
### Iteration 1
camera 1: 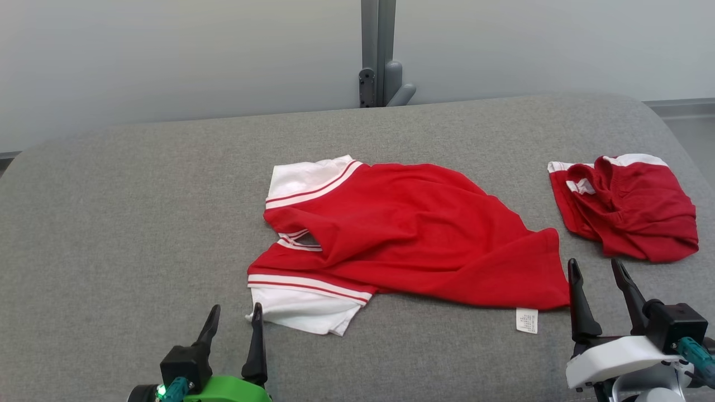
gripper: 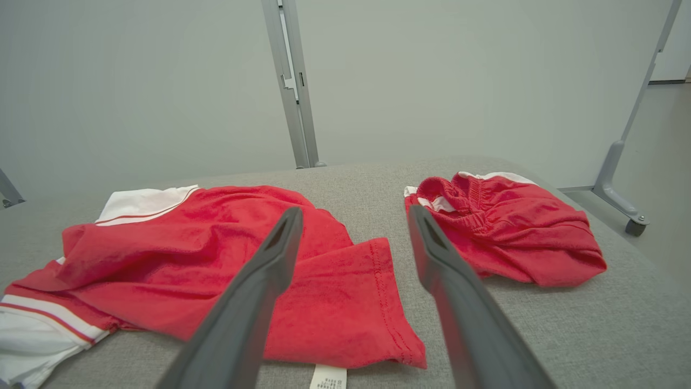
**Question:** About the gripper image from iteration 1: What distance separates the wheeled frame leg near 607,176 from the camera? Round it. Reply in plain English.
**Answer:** About 0.85 m.


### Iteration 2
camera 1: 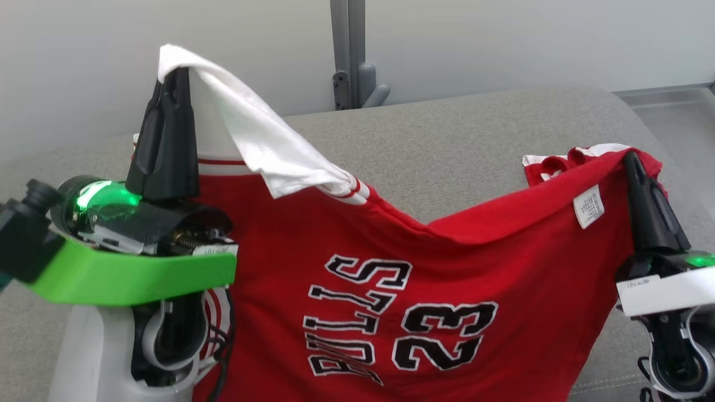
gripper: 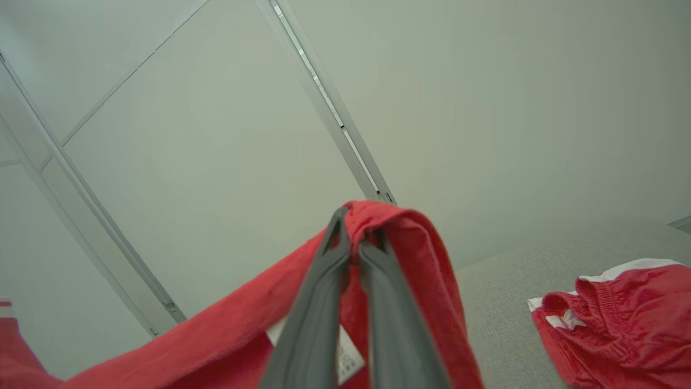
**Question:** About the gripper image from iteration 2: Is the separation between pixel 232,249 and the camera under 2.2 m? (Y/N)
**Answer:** Y

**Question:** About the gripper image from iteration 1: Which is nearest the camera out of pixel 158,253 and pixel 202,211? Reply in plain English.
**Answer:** pixel 158,253

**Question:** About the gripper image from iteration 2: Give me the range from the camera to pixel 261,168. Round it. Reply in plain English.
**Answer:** About 0.89 m from the camera.

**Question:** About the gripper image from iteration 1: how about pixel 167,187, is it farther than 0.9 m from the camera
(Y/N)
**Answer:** N

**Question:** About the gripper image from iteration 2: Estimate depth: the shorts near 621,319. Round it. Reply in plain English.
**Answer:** I'd estimate 0.27 m.

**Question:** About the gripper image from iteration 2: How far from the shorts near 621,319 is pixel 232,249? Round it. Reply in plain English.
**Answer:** Roughly 1.02 m in a straight line.

